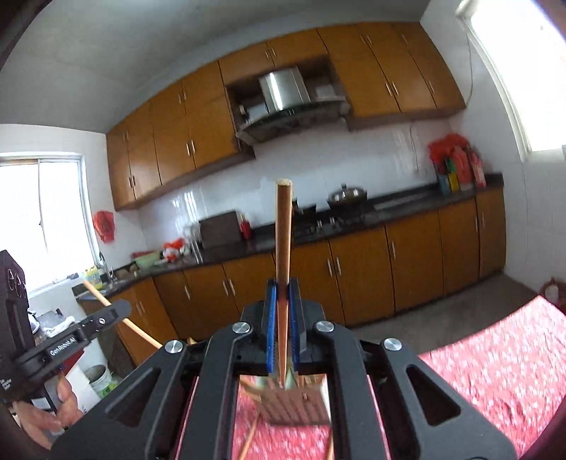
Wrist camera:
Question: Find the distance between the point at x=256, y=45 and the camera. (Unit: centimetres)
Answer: ~137.3 cm

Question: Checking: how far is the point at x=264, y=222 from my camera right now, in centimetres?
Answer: ~199.3 cm

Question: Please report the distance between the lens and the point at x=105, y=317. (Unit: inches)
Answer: ~5.4 in

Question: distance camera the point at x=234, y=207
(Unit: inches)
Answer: ~79.9 in

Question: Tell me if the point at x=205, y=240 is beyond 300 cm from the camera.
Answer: no

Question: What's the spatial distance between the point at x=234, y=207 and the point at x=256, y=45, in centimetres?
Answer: ~153.9 cm

